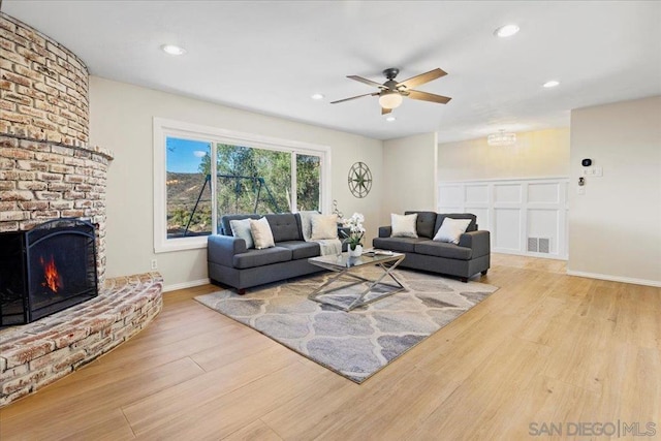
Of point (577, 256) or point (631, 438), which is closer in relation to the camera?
point (631, 438)

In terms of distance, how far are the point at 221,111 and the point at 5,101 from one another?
235cm

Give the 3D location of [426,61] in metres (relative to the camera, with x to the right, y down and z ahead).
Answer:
(0.90, -1.49, 3.00)

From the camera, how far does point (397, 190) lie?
6926mm

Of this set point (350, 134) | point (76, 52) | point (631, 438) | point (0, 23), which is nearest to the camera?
point (631, 438)

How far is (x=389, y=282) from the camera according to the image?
430 centimetres

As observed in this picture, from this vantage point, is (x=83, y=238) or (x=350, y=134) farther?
(x=350, y=134)

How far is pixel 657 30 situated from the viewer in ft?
8.10

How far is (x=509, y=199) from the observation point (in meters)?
6.54

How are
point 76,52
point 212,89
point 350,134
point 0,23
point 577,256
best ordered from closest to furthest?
point 0,23
point 76,52
point 212,89
point 577,256
point 350,134

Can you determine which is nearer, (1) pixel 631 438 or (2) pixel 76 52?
(1) pixel 631 438

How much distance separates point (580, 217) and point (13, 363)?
622 cm

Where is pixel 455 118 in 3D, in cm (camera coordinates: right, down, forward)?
(203, -166, 518)

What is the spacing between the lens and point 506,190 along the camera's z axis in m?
6.58

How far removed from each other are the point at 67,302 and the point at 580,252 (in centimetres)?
617

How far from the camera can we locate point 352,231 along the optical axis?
149 inches

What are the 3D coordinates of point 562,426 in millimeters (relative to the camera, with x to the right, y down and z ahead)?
(1169, 1036, 1612)

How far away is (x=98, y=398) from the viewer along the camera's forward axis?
1846mm

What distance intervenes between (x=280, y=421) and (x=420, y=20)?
108 inches

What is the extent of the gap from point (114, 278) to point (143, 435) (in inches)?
94.9

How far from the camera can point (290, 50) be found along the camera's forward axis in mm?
2793

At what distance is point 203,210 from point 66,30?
2.41 m

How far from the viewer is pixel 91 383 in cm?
198
